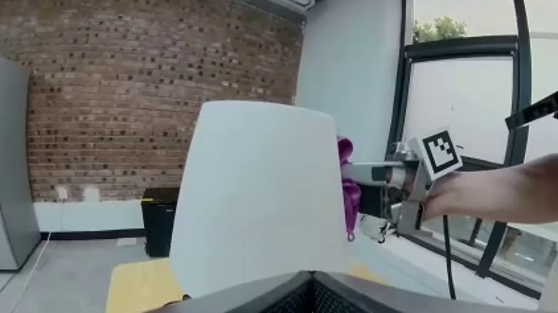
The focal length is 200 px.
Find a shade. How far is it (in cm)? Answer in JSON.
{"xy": [261, 210], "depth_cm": 15.2}
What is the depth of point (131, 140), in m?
1.37
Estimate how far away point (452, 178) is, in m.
0.26
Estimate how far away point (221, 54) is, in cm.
165.5
